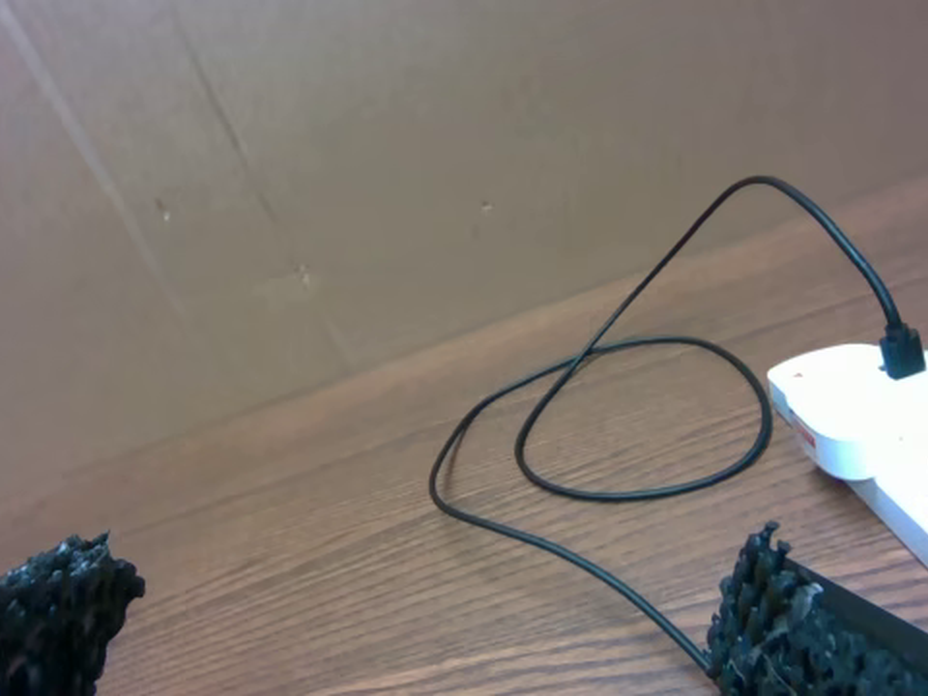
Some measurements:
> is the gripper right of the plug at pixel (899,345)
No.
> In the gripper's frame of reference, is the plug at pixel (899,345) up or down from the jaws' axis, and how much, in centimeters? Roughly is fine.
The up/down offset of the plug at pixel (899,345) from the tool axis, in the tool frame, is 4 centimeters down.
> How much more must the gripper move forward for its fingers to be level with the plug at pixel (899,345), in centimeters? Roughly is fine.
Along the tool axis, the plug at pixel (899,345) sits beyond the tool tip by 17 centimeters.
